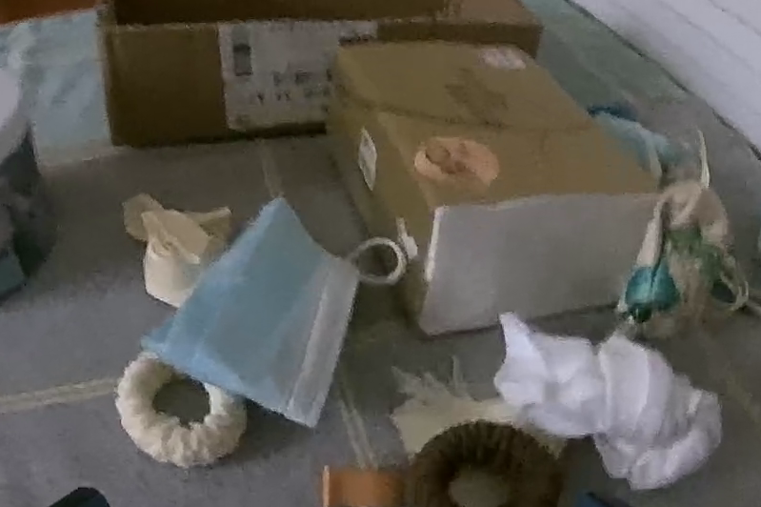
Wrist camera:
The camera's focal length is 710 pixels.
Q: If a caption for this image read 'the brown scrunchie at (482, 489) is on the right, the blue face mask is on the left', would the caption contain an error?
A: no
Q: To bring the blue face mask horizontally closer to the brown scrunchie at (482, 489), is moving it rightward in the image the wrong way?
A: no
